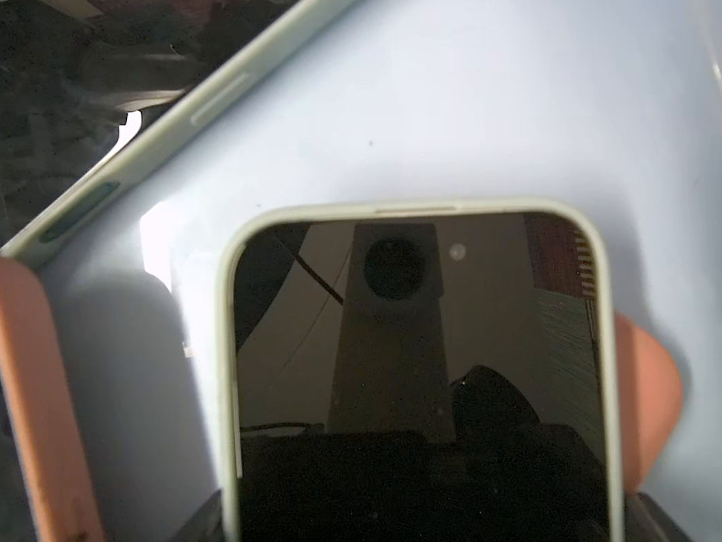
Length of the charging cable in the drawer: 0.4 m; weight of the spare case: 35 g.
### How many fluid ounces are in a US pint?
There are 16 US fluid ounces in a US pint.

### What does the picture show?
It shows a close view of a dark-screened phone with a pale green rim on a light surface, with another green-edged device and orange parts nearby.

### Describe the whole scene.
A phone-like device with a pale green rim and a dark, reflective screen lies on a pale, bluish-white surface. Part of another pale green-edged device is at the upper left, and orange pieces show at the lower left and behind the phone on the right. Dark tips poke in at the bottom edge.

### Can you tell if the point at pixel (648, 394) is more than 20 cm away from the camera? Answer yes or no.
No

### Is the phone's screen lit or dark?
The screen is dark, showing only reflections.

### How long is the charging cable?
0.4 m

